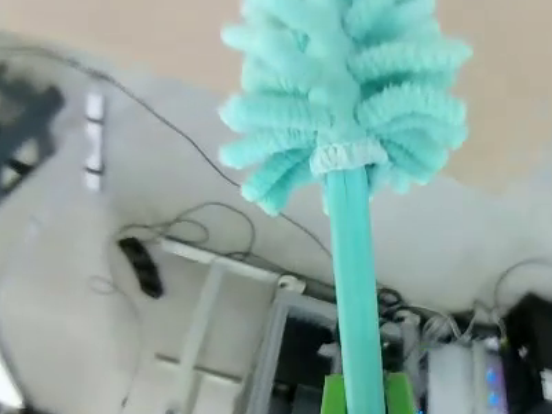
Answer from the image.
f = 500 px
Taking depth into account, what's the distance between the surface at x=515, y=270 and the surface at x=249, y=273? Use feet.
3.4 feet.
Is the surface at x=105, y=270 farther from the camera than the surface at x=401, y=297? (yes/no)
Yes.
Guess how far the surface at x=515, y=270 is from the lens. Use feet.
5.6 feet.
